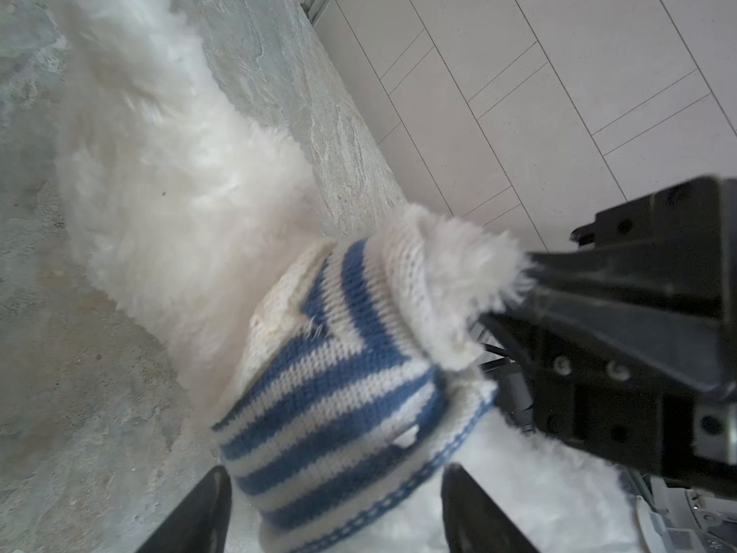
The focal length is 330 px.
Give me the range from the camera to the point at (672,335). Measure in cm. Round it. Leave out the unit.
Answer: 11
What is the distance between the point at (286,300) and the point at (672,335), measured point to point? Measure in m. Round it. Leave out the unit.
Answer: 0.12
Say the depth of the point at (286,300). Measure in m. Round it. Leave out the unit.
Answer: 0.11
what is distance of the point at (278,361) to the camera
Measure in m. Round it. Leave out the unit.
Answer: 0.10
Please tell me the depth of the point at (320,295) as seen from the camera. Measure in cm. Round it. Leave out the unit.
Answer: 10
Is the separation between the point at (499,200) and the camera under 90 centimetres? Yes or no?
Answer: Yes
